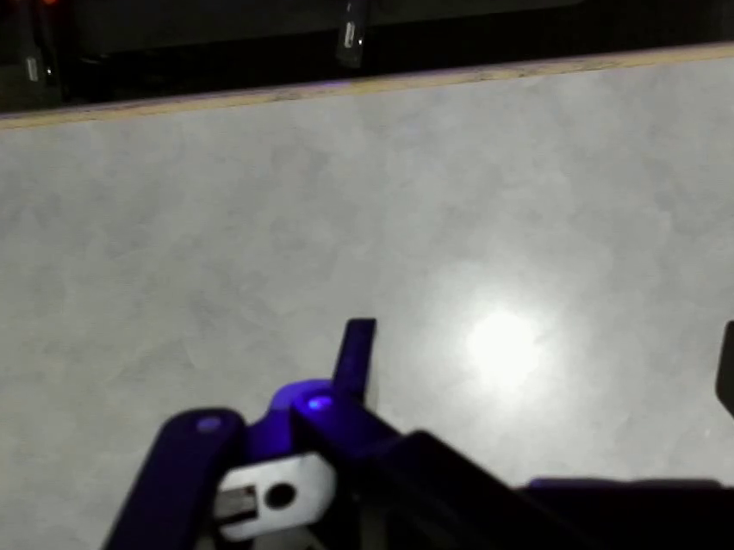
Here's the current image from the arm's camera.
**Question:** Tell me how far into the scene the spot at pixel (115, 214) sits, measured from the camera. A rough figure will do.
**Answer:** 54 cm.

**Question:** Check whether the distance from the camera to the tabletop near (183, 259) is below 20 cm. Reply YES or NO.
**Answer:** NO.

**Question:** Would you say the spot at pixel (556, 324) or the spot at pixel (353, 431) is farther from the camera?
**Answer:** The spot at pixel (556, 324).

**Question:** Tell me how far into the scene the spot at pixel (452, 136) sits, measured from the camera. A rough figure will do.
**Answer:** 51 cm.

